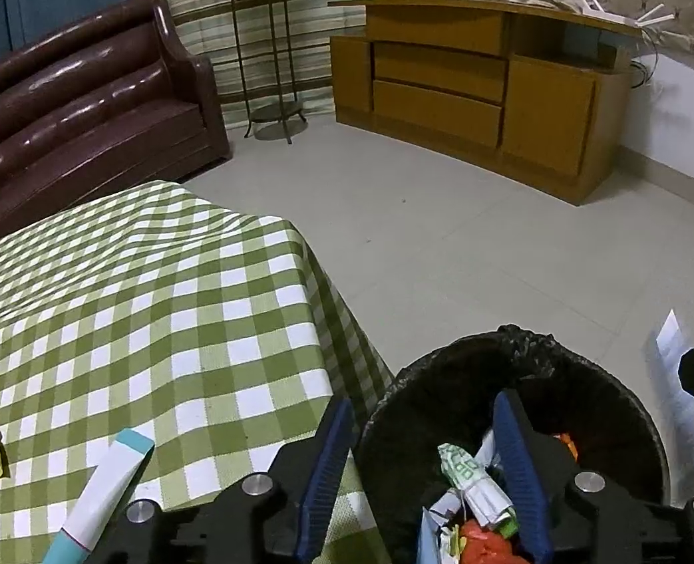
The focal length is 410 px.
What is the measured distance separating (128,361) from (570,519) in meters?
0.196

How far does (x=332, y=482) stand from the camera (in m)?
0.089

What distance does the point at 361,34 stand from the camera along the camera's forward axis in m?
1.693

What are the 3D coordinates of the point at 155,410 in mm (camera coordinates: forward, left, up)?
(158, 85, -53)

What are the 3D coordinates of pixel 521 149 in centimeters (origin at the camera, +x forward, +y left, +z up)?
(132.5, -61.1, 48.7)

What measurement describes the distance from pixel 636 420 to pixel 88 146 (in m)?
1.997

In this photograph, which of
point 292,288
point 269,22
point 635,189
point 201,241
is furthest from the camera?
point 269,22

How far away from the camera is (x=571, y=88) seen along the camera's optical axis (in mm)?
1045

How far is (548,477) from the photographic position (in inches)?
2.83

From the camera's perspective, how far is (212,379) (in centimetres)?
16.3

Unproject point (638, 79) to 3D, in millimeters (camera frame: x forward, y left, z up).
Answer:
(1179, -1107, 846)

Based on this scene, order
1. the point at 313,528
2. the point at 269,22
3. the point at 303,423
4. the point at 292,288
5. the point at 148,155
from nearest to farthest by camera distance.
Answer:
the point at 313,528
the point at 303,423
the point at 292,288
the point at 148,155
the point at 269,22

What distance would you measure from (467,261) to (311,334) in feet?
3.282

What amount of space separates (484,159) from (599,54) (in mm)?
645

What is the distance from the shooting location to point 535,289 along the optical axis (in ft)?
3.266

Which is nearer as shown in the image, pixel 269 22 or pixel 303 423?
pixel 303 423

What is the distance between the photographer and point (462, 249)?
1.159 meters

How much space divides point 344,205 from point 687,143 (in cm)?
141.7

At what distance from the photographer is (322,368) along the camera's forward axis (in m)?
0.163

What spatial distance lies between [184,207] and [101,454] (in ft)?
0.782

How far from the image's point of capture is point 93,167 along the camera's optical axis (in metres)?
1.418

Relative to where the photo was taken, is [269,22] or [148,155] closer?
[148,155]
